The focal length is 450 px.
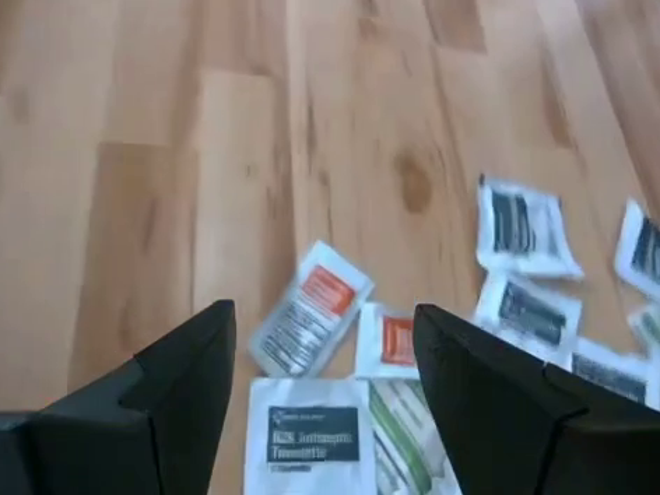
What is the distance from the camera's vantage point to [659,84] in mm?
339

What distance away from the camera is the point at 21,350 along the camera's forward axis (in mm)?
154

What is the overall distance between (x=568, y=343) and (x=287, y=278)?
0.141m

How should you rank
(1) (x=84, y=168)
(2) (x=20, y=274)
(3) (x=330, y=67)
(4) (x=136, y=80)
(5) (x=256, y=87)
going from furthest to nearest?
(3) (x=330, y=67) → (5) (x=256, y=87) → (4) (x=136, y=80) → (1) (x=84, y=168) → (2) (x=20, y=274)

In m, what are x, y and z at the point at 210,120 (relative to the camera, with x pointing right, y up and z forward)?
(-0.058, 0.061, 0.214)

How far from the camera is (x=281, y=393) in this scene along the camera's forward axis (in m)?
0.176

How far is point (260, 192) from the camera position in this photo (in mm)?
208

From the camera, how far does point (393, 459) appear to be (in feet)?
0.590

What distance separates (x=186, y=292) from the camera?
180mm

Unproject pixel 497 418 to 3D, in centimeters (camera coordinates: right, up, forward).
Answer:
(2.7, -2.8, 7.6)

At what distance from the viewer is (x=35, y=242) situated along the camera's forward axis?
0.552ft

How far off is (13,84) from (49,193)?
0.057 meters

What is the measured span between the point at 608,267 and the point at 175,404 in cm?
26.2

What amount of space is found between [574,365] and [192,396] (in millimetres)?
209

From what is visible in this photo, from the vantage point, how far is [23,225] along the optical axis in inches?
6.65

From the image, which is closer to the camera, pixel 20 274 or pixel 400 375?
pixel 20 274

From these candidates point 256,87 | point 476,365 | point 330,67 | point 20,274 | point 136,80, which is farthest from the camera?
point 330,67

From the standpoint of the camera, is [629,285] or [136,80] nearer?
[136,80]

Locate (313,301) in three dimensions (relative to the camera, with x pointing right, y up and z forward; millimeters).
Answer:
(-7, -23, 196)

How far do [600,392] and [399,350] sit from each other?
5.23 inches

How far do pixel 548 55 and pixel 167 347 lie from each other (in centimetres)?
33.0

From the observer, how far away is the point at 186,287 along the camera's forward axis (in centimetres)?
18.1

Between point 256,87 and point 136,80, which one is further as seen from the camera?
point 256,87
